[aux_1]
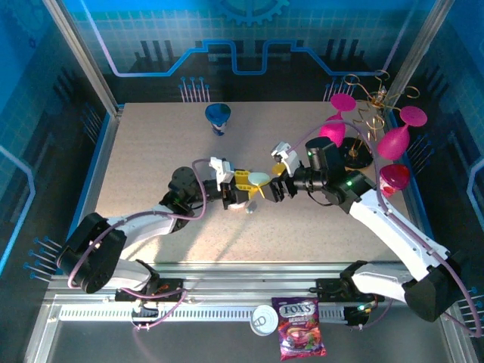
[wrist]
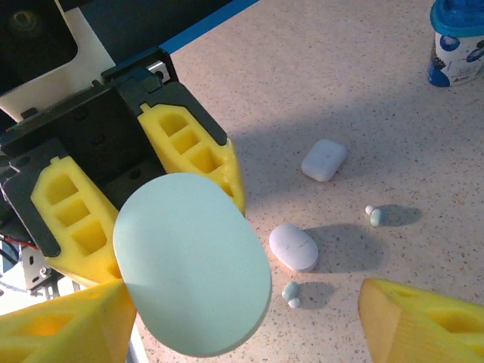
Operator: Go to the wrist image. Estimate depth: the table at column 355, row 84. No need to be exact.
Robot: about 18 in
